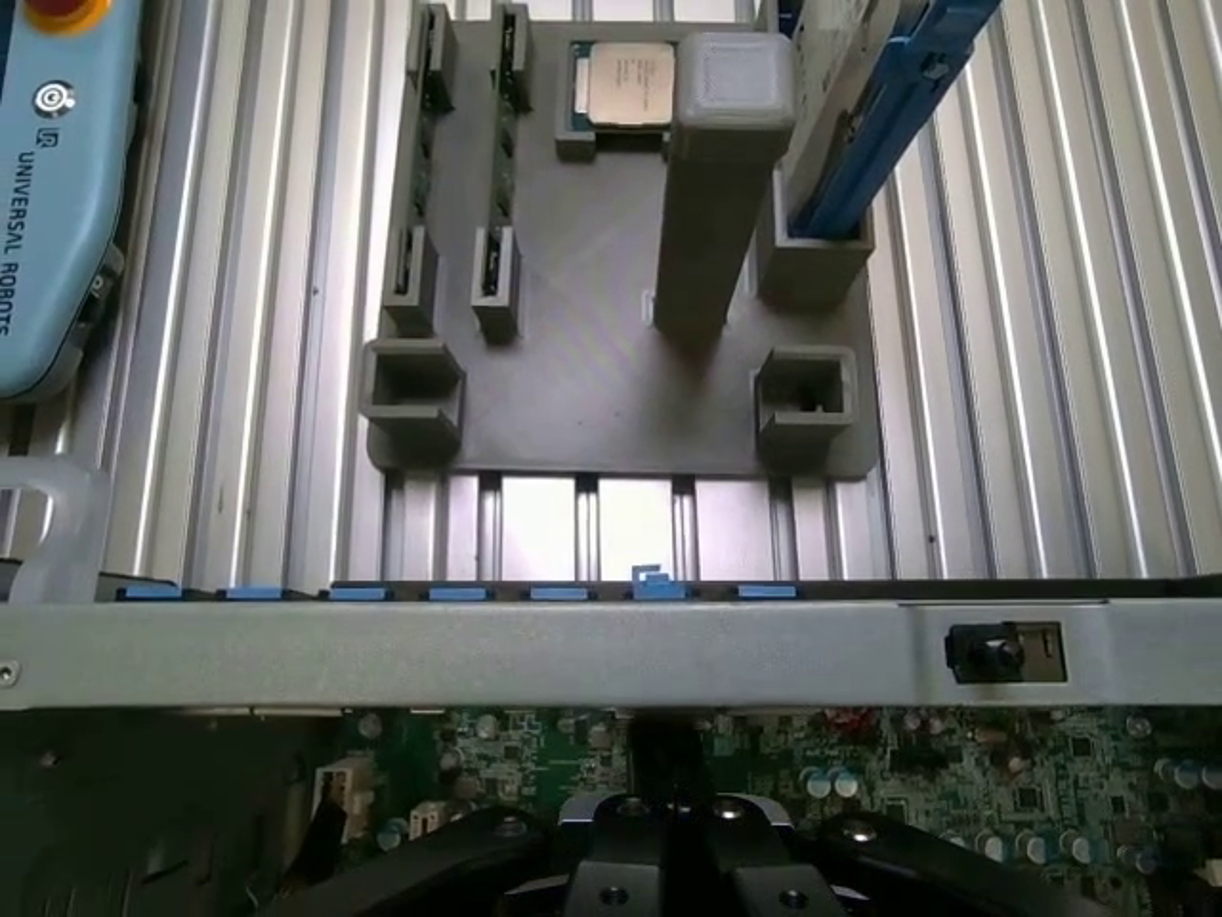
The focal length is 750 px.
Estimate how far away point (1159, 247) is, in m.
0.336
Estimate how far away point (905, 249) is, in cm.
33.7
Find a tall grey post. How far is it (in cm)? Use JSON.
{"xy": [732, 128], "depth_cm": 18.5}
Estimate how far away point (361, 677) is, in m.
0.123
